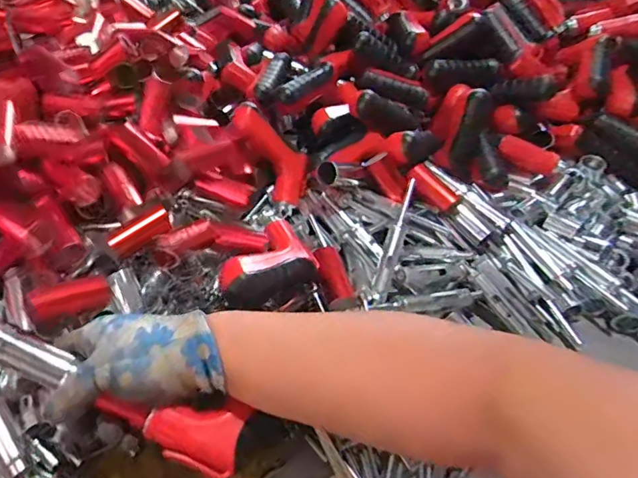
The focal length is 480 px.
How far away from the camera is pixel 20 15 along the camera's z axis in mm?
550

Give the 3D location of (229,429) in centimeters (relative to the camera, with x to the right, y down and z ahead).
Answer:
(-6.8, 13.8, 37.2)

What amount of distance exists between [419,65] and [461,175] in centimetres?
19.4

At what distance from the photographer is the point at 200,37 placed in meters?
0.78

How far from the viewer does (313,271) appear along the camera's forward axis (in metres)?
0.50

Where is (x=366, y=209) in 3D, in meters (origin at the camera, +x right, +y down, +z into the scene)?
(0.052, -0.037, 0.581)

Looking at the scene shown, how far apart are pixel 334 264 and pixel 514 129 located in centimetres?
35.5

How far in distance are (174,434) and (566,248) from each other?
47.9cm

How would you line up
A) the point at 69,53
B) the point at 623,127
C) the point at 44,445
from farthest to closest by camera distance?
the point at 623,127, the point at 69,53, the point at 44,445

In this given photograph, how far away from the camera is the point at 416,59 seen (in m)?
0.74

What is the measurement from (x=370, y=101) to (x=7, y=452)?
0.51 metres

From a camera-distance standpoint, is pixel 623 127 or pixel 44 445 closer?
pixel 44 445

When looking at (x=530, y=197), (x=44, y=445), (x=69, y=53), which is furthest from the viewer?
(x=530, y=197)

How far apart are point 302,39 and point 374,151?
277mm

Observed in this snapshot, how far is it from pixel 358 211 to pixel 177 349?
0.30 meters

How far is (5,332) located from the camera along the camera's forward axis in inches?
13.50

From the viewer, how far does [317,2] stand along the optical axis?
742mm

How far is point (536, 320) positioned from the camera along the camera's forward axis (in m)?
0.57

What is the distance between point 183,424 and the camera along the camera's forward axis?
361 millimetres

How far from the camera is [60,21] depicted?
22.22 inches

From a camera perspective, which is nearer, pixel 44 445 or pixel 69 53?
pixel 44 445

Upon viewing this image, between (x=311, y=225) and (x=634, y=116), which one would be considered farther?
(x=634, y=116)

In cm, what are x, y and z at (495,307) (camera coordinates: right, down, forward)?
(18.1, 6.8, 56.6)
